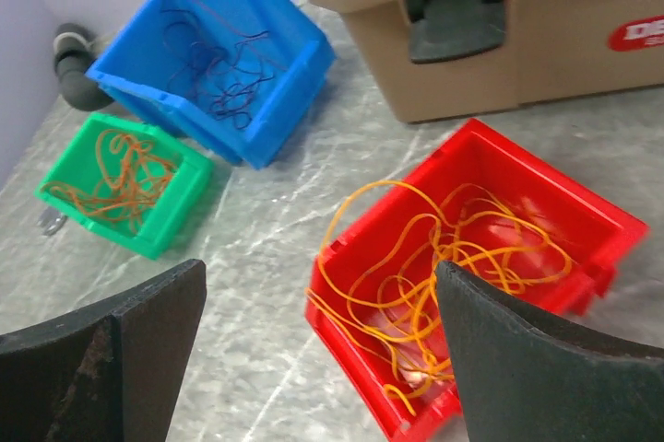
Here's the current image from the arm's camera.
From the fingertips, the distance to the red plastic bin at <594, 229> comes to 164 mm.
